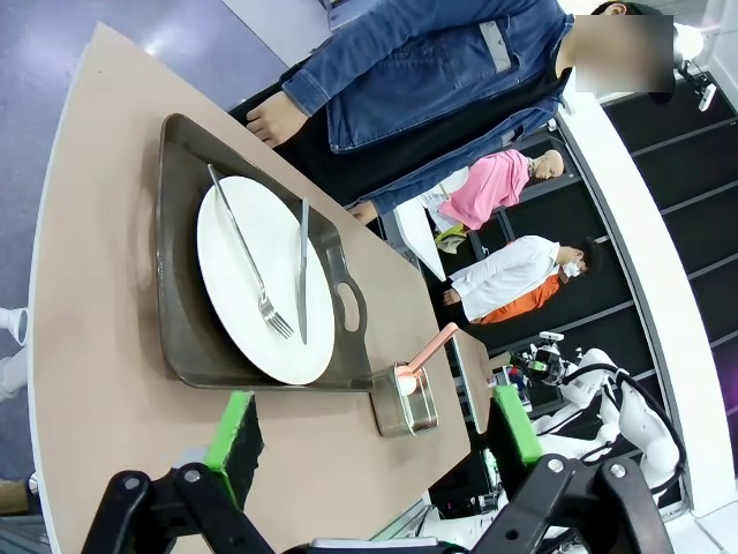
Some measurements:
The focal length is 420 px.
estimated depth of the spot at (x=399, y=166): 3 ft.
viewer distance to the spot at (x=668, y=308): 11 ft.
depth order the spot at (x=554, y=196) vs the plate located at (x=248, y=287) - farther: The spot at (x=554, y=196).
